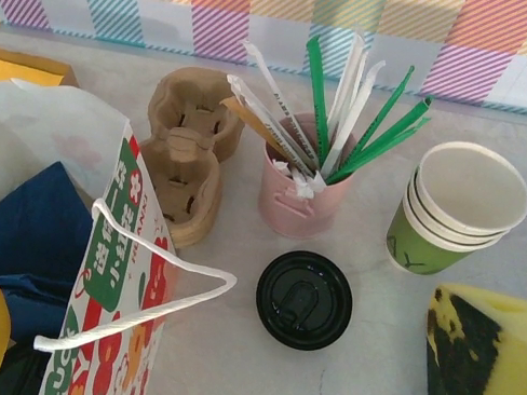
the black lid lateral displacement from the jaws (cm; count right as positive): 8.9
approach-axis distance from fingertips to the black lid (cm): 24.5
